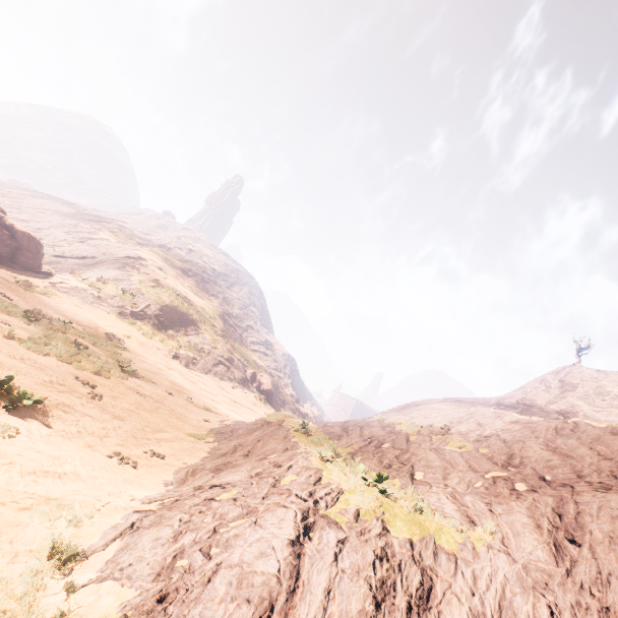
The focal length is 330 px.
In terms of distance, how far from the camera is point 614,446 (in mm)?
9586

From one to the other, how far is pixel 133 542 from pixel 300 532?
8.14ft

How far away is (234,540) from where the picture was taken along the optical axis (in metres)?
4.89

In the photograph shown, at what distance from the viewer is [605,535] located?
6.59 meters

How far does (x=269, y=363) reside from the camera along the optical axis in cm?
6252

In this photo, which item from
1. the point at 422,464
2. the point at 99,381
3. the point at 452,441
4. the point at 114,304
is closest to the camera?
the point at 422,464

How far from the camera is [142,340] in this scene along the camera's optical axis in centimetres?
2699

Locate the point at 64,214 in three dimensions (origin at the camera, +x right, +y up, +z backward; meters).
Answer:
(-42.65, 16.30, -57.19)

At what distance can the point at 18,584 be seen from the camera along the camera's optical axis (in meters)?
3.83

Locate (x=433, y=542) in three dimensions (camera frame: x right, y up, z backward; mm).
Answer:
(2209, -4153, -5737)

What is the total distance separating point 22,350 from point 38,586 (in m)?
10.3

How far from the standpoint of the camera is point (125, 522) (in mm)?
5342

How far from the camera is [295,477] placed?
690cm

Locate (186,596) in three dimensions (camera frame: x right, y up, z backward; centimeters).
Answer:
(-154, -362, -409)

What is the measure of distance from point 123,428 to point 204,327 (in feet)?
104

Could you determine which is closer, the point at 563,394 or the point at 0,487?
the point at 0,487

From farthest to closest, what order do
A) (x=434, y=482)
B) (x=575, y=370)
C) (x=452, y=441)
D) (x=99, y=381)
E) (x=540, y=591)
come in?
(x=575, y=370)
(x=99, y=381)
(x=452, y=441)
(x=434, y=482)
(x=540, y=591)

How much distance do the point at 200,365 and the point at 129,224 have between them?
5259 cm

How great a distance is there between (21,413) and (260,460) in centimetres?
575

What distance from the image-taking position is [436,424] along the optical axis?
53.3ft

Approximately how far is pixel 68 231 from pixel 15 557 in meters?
56.9

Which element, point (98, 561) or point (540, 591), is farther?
point (540, 591)

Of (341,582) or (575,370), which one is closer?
(341,582)
